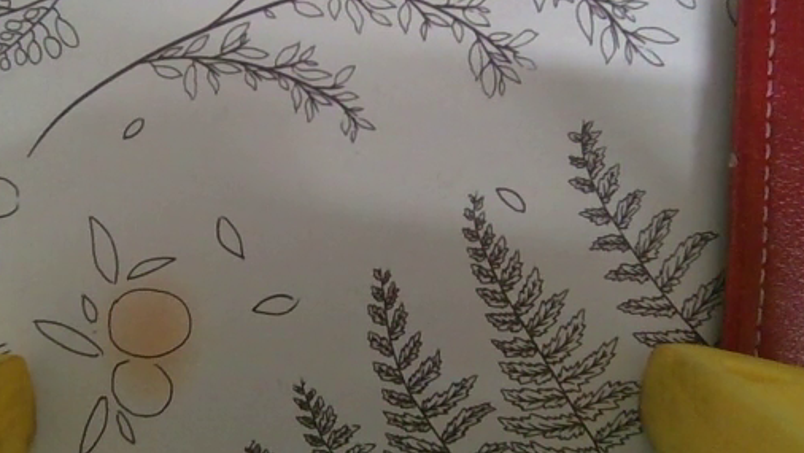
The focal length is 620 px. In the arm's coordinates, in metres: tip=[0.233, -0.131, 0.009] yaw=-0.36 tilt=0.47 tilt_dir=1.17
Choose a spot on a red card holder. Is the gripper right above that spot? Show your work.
Red card holder: pixel (779, 242)
Spot straight below the gripper: (339, 374)
Offset right in the image ≈ 0.062 m
Offset up in the image ≈ 0.019 m
Image right, in the arm's axes = (cos(yaw), sin(yaw)) = (cos(-0.36), sin(-0.36)) = (0.936, -0.352)
Image up, in the arm's axes = (-sin(yaw), cos(yaw)) = (0.352, 0.936)
Move = offset right · image right + offset up · image up = 0.062 · (0.936, -0.352) + 0.019 · (0.352, 0.936) = (0.065, -0.004) m
Goal = tip + move = (0.233, -0.131) + (0.065, -0.004) = (0.298, -0.135) m
Length of the move = √(0.065² + (-0.004)²) = 0.065 m
Lined up (within 0.02 m)? 0.065 ≥ 0.02, so no
